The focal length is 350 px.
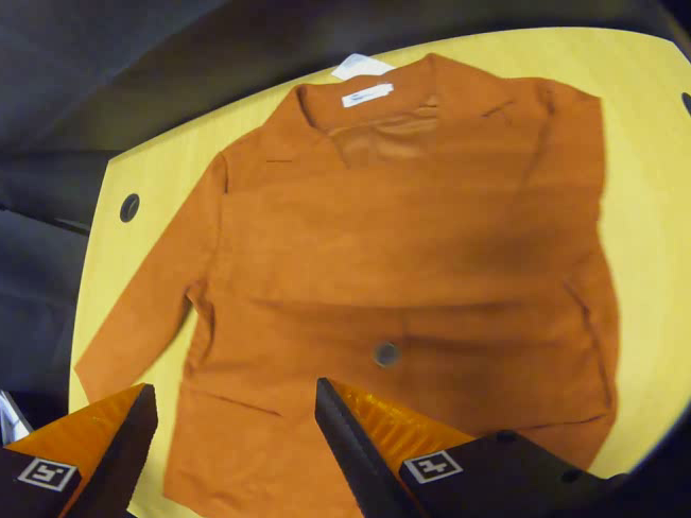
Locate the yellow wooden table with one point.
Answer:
(668, 220)

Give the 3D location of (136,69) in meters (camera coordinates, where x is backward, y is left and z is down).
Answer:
(-0.268, 0.214, -0.244)

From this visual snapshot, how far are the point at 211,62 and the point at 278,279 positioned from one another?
287mm

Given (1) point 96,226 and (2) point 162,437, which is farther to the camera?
(1) point 96,226

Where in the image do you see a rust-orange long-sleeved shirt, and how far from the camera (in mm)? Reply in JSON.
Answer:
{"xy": [402, 251], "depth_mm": 281}

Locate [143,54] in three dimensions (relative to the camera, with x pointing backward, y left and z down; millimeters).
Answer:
(-247, 191, -247)

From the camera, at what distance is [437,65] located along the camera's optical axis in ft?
0.967

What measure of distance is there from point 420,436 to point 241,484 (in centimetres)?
30.6

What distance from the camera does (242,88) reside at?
39.0 cm

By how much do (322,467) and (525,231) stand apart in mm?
282

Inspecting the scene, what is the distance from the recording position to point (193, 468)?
0.308 metres

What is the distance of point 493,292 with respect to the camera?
0.829ft

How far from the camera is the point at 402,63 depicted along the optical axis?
1.103ft

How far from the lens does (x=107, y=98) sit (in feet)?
1.002

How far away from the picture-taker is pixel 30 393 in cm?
69.5

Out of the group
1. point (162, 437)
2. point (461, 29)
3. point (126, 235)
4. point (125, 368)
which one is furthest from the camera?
point (126, 235)

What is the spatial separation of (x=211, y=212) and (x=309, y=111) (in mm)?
181

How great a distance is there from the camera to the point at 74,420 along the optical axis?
0.079 metres

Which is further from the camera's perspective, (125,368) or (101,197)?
(101,197)
